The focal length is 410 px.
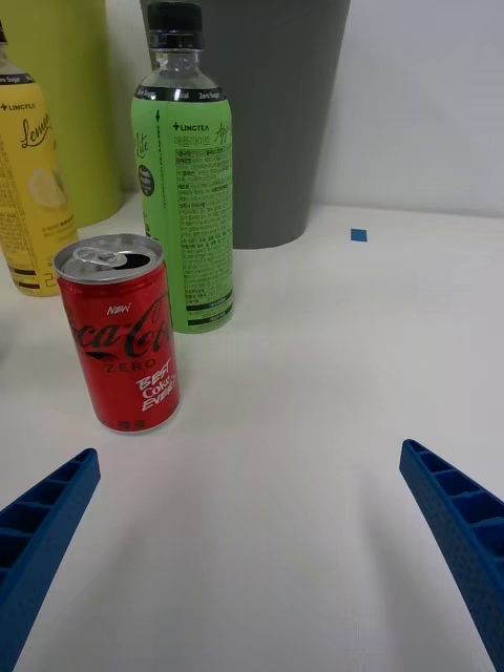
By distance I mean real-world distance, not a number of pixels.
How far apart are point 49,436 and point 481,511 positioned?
22.3 cm

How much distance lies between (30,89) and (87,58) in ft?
0.540

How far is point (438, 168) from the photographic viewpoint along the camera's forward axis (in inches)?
21.72

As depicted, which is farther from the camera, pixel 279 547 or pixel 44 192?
pixel 44 192

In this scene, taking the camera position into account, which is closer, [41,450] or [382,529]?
[382,529]

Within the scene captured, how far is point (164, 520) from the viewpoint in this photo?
201 millimetres

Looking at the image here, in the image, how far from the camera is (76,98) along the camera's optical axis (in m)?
0.420

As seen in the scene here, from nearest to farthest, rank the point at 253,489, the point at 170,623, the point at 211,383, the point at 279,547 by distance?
the point at 170,623 → the point at 279,547 → the point at 253,489 → the point at 211,383

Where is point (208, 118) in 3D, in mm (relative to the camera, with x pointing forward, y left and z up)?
(241, 25, 129)

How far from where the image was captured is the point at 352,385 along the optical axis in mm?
282

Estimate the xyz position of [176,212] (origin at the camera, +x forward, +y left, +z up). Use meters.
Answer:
(0.266, 0.048, 0.081)

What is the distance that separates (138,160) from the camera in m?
0.261

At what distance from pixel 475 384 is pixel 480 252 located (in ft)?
0.820

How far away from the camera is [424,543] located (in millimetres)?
194

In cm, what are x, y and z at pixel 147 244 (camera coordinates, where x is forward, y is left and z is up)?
(21.3, 5.3, 4.8)

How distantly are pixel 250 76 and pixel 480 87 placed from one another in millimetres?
323

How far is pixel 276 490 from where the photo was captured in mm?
215

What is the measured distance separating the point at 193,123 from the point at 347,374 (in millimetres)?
189

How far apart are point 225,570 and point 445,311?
288mm

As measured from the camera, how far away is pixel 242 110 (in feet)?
1.196

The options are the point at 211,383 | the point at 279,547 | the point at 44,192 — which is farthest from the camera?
the point at 44,192

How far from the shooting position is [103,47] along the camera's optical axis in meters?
0.439

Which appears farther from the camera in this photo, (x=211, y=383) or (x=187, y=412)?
(x=211, y=383)
